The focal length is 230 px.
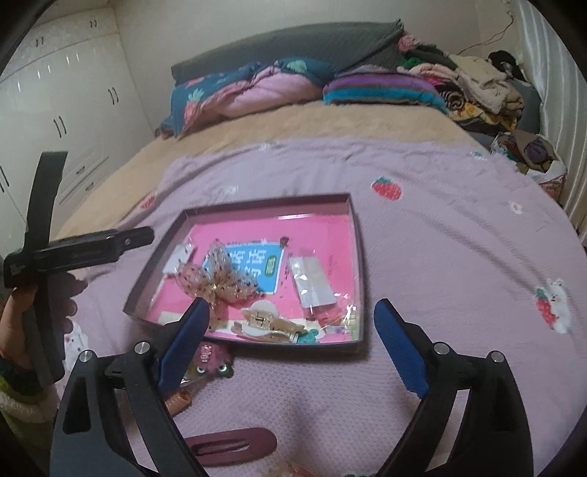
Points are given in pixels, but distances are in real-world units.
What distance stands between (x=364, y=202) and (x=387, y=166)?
0.14 meters

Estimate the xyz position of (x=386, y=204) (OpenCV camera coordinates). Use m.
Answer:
(0.155, -0.060, 0.343)

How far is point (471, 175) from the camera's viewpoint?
0.36 metres

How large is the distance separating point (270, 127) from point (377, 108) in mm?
480

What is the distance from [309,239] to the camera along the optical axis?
0.33 m

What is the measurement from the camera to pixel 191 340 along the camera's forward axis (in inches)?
3.54

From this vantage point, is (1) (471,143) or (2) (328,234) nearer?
(2) (328,234)

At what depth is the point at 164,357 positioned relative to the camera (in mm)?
68

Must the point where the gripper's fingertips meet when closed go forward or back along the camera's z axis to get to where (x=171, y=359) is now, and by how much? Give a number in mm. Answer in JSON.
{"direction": "back", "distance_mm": 58}

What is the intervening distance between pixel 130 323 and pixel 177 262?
0.13 m

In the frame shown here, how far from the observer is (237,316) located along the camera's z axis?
253 mm

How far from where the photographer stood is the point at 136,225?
454 mm

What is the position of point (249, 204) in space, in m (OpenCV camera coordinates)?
(-0.071, -0.061, 0.371)

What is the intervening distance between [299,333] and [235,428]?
0.12 metres

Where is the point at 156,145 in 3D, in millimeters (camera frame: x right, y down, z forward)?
(-935, -666, 1262)

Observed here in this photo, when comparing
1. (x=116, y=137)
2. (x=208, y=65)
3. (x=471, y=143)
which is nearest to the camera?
(x=471, y=143)

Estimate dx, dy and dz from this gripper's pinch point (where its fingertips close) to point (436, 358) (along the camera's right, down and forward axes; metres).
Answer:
(0.054, 0.008, -0.066)

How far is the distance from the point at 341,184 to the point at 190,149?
78.7cm

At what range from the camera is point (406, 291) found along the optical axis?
232 millimetres

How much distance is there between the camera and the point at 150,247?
0.38 m

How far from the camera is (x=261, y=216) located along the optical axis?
378 millimetres

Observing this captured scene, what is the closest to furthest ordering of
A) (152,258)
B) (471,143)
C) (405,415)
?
(405,415) < (152,258) < (471,143)

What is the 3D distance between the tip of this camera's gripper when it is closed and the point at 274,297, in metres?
0.14

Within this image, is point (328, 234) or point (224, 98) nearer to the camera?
point (328, 234)

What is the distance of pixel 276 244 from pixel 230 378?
0.19 metres

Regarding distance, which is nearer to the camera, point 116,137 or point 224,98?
point 224,98

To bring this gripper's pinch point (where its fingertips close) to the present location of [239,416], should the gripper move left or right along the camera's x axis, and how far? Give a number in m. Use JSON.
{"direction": "left", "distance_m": 0.053}
